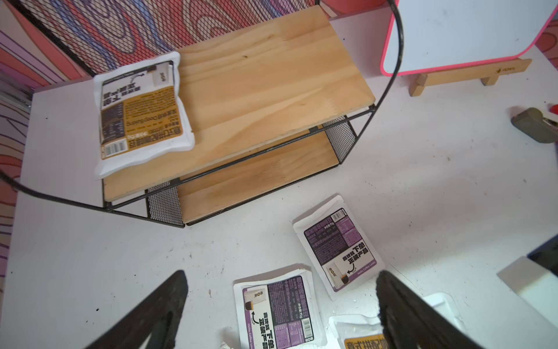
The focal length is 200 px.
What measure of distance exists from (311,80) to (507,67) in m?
0.41

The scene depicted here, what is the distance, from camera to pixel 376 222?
0.33m

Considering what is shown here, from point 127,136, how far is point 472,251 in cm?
49.2

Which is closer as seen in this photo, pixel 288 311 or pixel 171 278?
pixel 171 278

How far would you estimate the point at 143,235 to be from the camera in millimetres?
335

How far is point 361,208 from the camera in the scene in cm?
33.8

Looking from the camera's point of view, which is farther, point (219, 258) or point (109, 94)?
point (219, 258)

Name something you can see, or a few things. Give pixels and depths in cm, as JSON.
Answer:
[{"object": "shelf", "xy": [266, 84], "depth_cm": 21.2}, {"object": "purple pouch", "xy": [278, 311], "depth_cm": 28.4}]

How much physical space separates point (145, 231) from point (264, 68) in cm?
32.0

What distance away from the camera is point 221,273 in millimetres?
313

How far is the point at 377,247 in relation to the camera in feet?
1.04

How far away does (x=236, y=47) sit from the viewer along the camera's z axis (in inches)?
9.07

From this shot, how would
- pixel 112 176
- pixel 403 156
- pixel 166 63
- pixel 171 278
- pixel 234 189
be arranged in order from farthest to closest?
pixel 403 156, pixel 234 189, pixel 166 63, pixel 112 176, pixel 171 278

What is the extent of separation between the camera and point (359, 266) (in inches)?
11.85

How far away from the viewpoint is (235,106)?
20.5 centimetres

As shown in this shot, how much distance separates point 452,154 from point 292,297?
369mm

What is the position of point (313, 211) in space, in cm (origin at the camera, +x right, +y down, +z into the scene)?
(5.9, 6.4, 33.9)

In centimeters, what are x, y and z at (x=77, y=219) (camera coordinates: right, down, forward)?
(-36.1, 8.0, 34.7)
